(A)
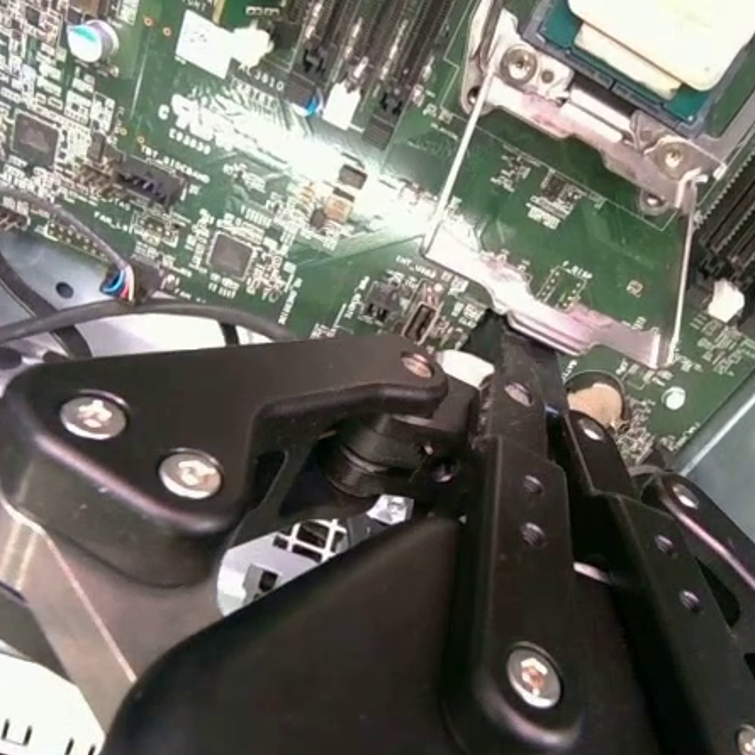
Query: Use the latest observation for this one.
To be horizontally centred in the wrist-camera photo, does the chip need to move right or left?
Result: right
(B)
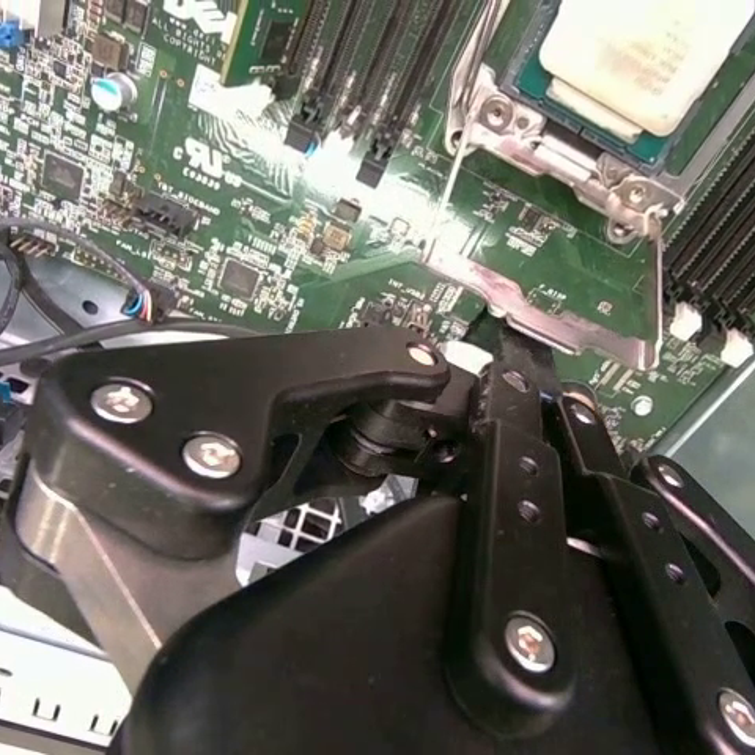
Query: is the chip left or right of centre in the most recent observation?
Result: left
